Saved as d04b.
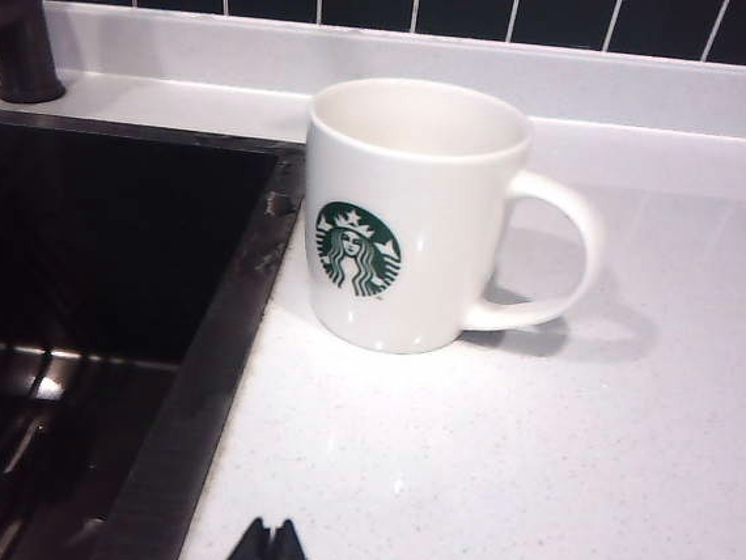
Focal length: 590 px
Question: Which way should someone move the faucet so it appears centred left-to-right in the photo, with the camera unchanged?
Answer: Right

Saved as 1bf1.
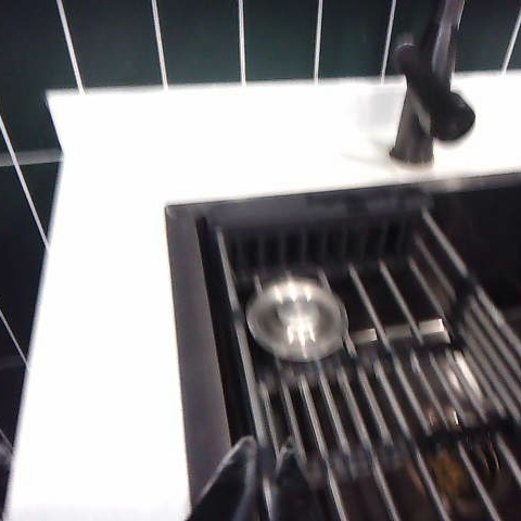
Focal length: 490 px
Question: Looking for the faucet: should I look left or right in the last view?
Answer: Right

